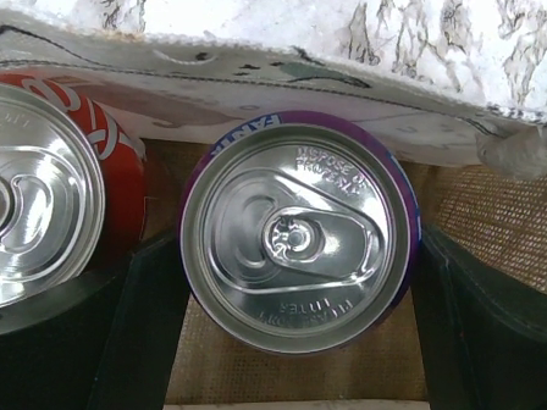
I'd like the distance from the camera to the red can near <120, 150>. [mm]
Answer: 119mm.
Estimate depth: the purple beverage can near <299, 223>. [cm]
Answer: 11.6cm.
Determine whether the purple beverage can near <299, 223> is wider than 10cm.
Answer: No.
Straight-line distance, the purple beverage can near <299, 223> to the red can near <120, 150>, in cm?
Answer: 4.8cm.
